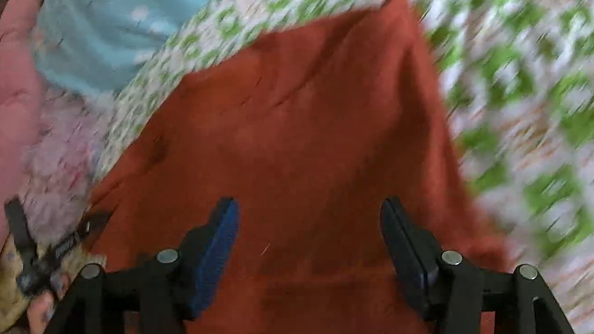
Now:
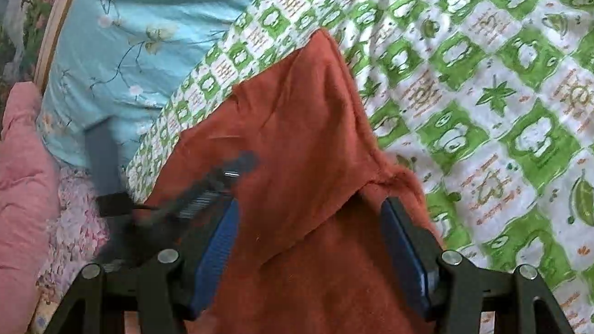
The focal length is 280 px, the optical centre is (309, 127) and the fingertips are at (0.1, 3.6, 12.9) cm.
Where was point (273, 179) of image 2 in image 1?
[299, 164]
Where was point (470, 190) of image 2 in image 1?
[566, 288]
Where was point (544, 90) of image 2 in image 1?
out of view
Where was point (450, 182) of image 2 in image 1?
[548, 270]
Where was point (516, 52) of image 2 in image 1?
out of view
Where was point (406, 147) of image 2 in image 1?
[503, 206]
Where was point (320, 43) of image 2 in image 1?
[400, 12]
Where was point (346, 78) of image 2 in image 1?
[429, 70]
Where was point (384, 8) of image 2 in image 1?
out of view
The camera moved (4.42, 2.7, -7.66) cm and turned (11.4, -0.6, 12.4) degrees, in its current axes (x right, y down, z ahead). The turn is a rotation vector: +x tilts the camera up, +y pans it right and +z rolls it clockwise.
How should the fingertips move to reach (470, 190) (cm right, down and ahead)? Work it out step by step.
Same point in image 1: (566, 288)
Lens distortion: too large to triangulate
Depth ≈ 13.5 cm
Right of the camera ≈ 8.9 cm
Down from the camera ≈ 3.5 cm
Offset = (right, down, depth) - fingertips = (8.9, 3.5, 13.5) - (0.1, 3.6, 12.9) = (8.8, -0.1, 0.6) cm
If I closed now, would that point be between the fingertips? no
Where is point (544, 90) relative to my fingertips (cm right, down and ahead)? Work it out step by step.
Same point in image 1: out of view, so can't triangulate
Depth ≈ 12.2 cm
Right of the camera ≈ 14.0 cm
Down from the camera ≈ -2.2 cm
Offset = (right, down, depth) - fingertips = (14.0, -2.2, 12.2) - (0.1, 3.6, 12.9) = (13.9, -5.8, -0.7) cm
If I closed now, would that point be between the fingertips? no
